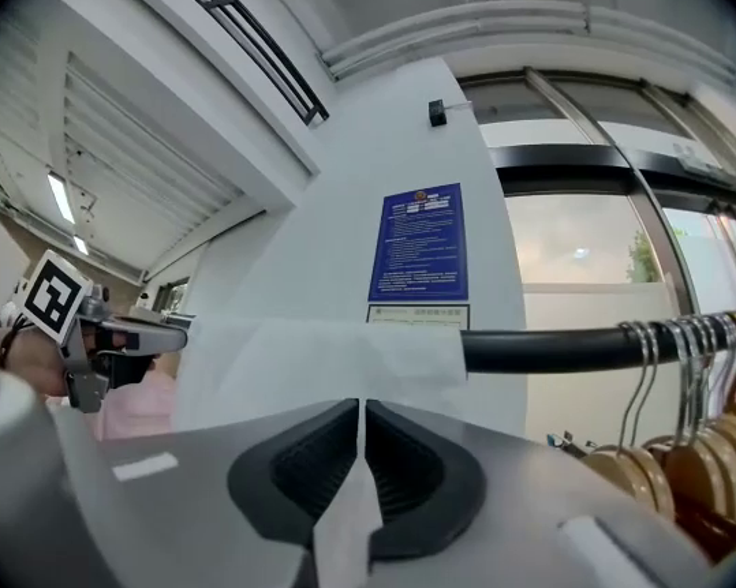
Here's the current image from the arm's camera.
Q1. Is pixel (280, 257) in excess of 0.7 m from the lens?
A1. Yep.

Q2. Would you say pixel (466, 179) is behind pixel (246, 287), depth-wise, from the camera's view?
A2. Nope.

Q3. What's the length of the vector from pixel (466, 179) to pixel (399, 131)? [metres]
A3. 0.606 m.

Q4. what is distance of pixel (235, 238) to the camera
[metres]
A4. 1.427 m.

Q5. Let me check the distance from pixel (552, 251) to pixel (217, 296). [metres]
A5. 1.919 m.

